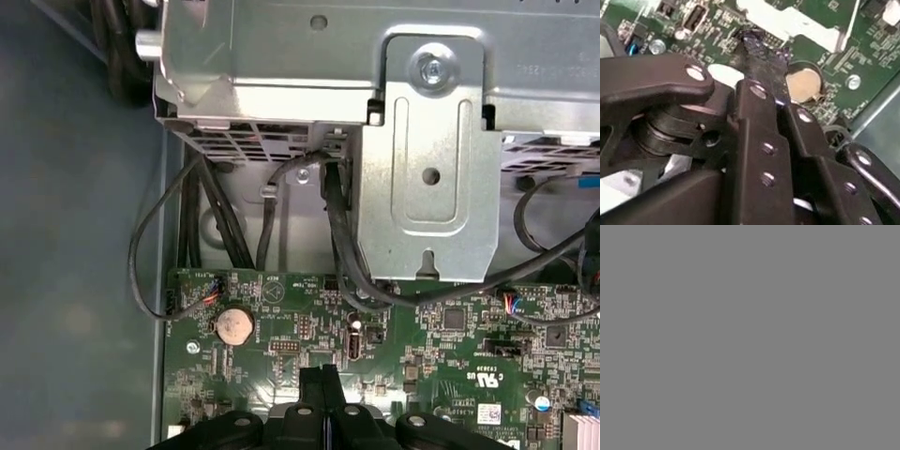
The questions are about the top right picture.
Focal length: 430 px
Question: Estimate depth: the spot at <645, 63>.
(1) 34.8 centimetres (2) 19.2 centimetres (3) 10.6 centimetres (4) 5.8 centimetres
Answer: (3) 10.6 centimetres

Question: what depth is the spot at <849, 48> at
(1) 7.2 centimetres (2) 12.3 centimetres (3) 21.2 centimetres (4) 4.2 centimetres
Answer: (3) 21.2 centimetres

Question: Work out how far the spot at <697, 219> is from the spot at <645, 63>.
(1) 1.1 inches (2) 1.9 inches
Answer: (2) 1.9 inches

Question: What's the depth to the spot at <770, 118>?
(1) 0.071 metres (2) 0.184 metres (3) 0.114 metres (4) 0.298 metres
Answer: (3) 0.114 metres

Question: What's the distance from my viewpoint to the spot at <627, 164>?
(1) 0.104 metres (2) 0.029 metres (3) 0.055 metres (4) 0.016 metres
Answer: (1) 0.104 metres

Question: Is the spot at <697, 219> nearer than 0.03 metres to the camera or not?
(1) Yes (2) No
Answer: (2) No

